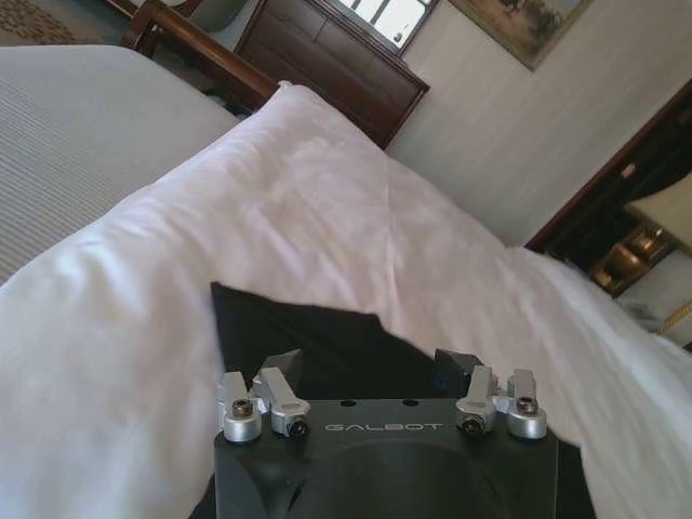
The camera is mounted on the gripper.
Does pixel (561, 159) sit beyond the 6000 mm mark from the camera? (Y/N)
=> N
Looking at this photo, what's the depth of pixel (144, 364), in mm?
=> 272 mm
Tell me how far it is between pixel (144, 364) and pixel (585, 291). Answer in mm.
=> 1511 mm
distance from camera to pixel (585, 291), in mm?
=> 1454 mm
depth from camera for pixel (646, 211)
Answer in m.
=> 2.201 m
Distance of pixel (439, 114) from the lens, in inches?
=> 127.3 in
